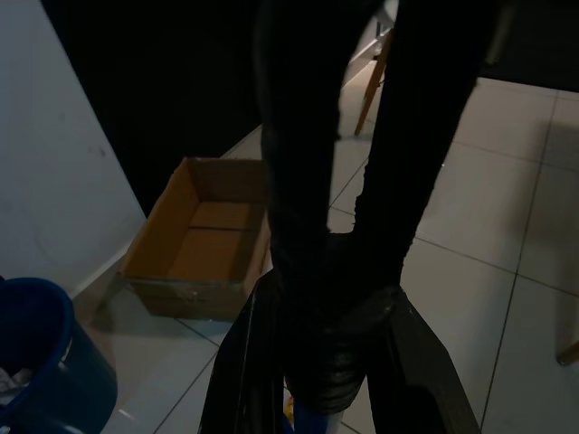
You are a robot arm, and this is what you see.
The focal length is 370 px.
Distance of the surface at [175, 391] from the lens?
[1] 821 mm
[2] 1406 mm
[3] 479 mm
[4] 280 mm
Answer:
1
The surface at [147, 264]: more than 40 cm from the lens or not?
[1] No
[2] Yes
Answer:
2
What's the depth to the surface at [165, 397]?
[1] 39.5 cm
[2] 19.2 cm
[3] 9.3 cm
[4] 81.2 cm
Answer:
4
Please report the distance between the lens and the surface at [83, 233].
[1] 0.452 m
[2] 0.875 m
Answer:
2
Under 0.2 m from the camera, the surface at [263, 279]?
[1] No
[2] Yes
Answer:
2
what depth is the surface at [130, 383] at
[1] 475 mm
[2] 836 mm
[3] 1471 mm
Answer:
2
